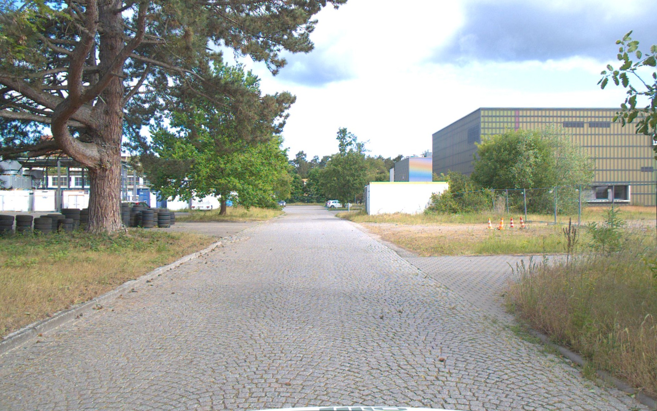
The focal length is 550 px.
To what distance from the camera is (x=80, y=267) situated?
34.5 ft

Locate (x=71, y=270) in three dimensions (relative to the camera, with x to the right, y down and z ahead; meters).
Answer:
(-4.80, 1.19, 10.12)

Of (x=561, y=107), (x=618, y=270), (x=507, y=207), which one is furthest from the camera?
(x=561, y=107)

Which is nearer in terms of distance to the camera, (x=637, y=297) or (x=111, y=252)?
(x=637, y=297)

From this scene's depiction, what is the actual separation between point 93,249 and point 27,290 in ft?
22.2

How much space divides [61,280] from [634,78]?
830cm

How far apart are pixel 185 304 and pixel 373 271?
15.5 feet

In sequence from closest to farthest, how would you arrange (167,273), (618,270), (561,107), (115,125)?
(618,270)
(167,273)
(115,125)
(561,107)

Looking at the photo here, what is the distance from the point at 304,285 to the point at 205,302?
2.10 m

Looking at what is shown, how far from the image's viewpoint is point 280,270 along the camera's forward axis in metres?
12.1

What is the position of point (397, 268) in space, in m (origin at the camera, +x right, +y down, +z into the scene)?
(1.46, 1.44, 12.68)

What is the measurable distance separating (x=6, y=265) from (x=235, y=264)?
5.08 m

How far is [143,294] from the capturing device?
9566 mm

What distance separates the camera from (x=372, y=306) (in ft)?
26.4

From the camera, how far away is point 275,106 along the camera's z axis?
21.7 metres

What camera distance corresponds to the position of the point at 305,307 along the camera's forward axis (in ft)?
26.4

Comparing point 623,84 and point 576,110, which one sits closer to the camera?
point 623,84

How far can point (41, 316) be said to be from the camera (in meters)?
7.05

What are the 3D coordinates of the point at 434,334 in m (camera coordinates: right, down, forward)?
(1.19, 1.49, 6.53)

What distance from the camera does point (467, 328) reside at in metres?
6.71

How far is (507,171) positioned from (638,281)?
35.2 meters

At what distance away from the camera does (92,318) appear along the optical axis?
303 inches

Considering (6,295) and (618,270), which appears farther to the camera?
(618,270)
